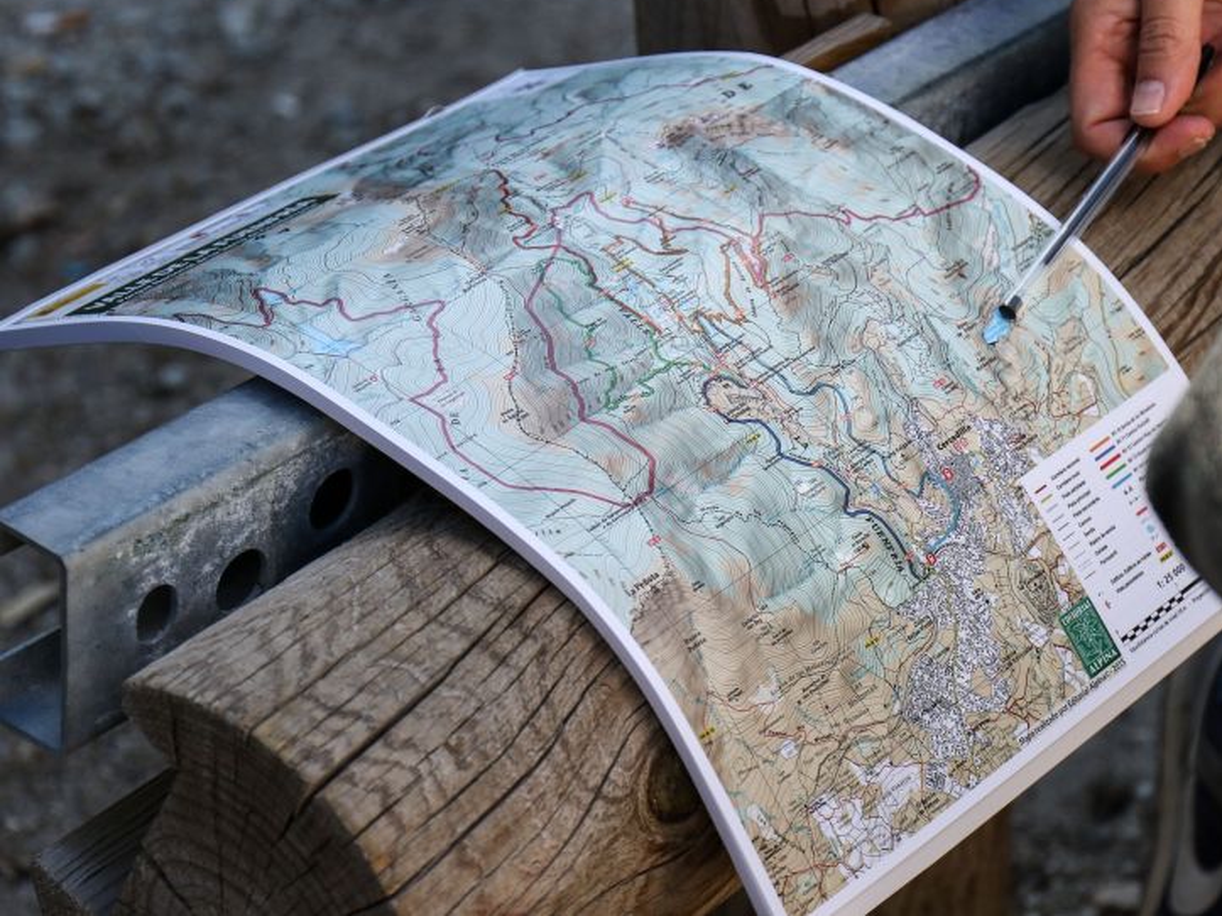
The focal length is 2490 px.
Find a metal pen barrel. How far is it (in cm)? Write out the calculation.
Location: (1082, 213)
Edge pixels: (1003, 316), (1146, 129)
Span in the image = sqrt((1146 - 1003)**2 + (316 - 129)**2) = 235 px
True span ~ 10.0 cm
Distance from the camera = focal length * true span / span in the image = 2490 * 10.0 / 235 = 106.0 cm
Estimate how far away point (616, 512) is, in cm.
89.1
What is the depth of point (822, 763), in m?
0.89
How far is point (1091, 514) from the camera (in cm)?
98.0
